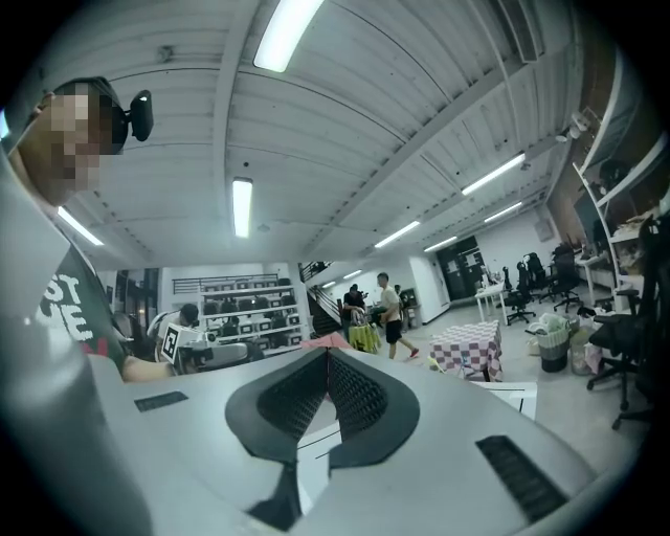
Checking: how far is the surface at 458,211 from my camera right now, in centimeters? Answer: Roughly 346.4 cm.
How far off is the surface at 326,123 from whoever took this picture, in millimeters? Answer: It's roughly 1241 mm from the lens.
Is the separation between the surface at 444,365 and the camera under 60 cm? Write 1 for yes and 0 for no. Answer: 0
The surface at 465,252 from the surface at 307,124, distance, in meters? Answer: 6.522 m
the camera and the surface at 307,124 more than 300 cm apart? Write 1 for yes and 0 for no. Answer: 0
